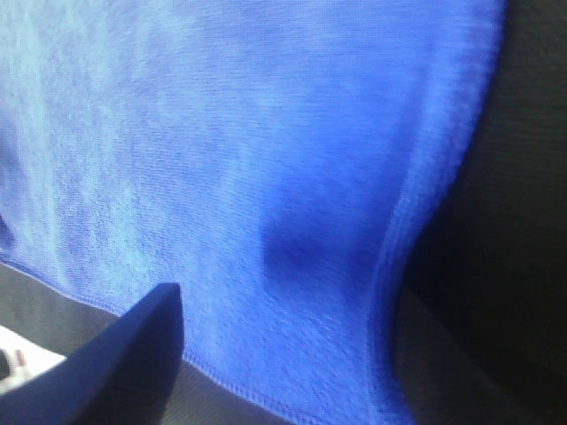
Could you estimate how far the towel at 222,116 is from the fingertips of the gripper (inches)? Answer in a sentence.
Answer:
The gap between the jaw tips and the towel at 222,116 is about 2.3 inches.
